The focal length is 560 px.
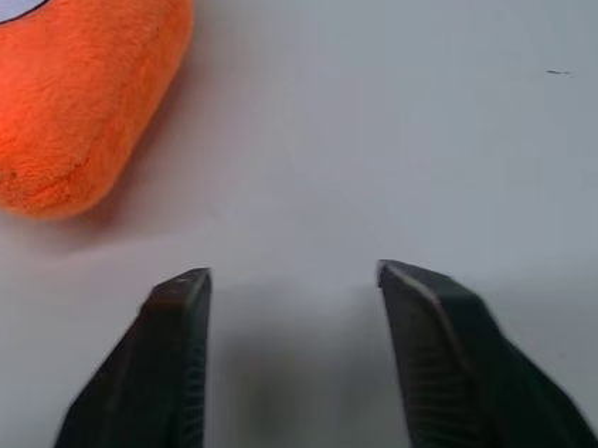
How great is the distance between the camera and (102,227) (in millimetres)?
131

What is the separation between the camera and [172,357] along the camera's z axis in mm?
68

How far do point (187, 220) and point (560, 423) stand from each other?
89mm

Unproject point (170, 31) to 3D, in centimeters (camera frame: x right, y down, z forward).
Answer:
(-3.1, -4.6, 13.1)

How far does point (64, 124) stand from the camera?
0.350 ft

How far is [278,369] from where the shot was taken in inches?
4.01

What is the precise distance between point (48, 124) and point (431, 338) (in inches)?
3.15

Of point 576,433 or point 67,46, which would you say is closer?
point 576,433

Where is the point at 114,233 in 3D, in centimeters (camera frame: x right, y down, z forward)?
(-4.4, 0.2, 13.0)

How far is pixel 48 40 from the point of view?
0.108 m

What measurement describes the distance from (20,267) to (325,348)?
7.4cm

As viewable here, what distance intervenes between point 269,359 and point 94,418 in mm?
45

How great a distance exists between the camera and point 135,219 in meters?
0.132

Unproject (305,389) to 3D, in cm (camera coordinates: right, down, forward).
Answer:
(0.1, 2.9, 9.9)

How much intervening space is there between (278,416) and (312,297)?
26 mm

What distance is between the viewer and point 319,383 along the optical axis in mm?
99

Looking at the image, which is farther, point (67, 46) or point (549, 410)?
point (67, 46)

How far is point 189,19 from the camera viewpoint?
0.138 meters

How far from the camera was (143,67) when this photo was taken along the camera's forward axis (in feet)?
0.401
